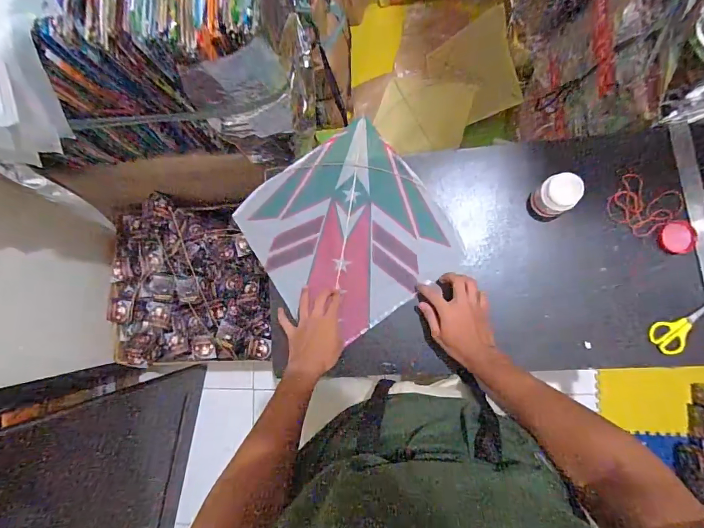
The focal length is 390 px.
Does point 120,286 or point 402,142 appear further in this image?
point 402,142

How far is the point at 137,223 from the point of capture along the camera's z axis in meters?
1.046

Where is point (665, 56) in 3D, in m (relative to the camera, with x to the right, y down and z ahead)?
(0.525, -0.347, 0.646)

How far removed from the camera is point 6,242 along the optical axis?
875 millimetres

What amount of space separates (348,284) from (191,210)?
56.7 cm

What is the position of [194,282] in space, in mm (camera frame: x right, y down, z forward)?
(-424, 51, 1042)

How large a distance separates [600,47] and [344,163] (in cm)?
62.3

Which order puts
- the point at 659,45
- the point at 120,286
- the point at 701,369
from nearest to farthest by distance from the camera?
1. the point at 659,45
2. the point at 120,286
3. the point at 701,369

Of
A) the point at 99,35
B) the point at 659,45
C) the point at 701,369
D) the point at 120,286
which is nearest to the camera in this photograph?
the point at 99,35

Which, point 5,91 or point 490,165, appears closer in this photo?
point 5,91

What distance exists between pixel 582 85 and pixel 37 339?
1.475 meters

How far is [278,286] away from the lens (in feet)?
2.363

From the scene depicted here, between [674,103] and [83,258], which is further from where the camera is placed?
[83,258]

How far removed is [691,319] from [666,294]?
0.050 m

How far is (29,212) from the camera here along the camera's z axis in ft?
3.052

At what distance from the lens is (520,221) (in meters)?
0.677

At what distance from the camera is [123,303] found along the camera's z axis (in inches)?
40.94

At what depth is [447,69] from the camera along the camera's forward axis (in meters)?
1.521

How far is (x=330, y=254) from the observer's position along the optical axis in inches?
28.39

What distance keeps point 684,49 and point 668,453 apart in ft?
4.097

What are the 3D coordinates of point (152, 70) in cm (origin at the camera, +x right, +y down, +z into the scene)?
(-25.6, -24.8, 49.5)

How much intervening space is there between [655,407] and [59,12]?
180.8 cm

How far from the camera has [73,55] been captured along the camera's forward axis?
466 millimetres
